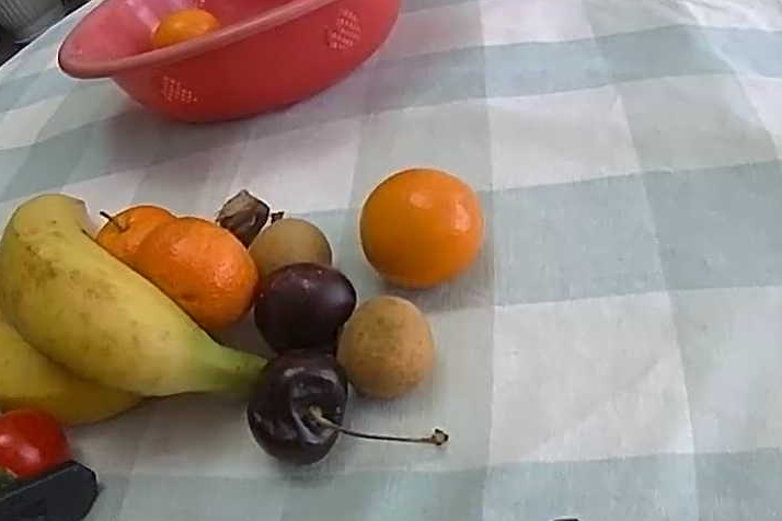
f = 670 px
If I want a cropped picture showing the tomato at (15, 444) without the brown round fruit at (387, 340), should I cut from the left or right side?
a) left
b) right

b)

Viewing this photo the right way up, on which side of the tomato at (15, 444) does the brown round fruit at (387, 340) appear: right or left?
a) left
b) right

b)

